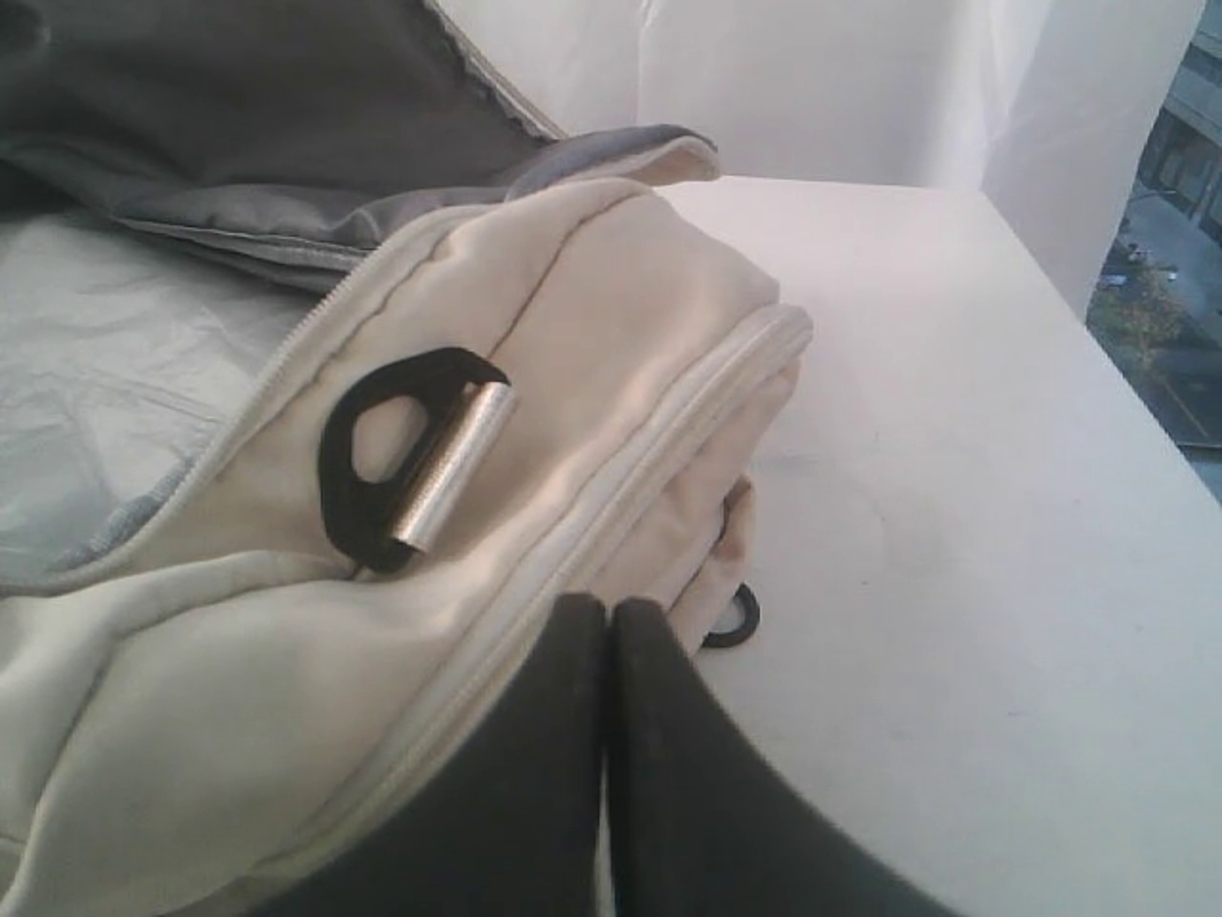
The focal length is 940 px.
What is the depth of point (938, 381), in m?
0.477
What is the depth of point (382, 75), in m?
0.456
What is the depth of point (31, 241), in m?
0.381
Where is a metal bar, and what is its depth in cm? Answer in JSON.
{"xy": [457, 467], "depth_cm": 18.9}
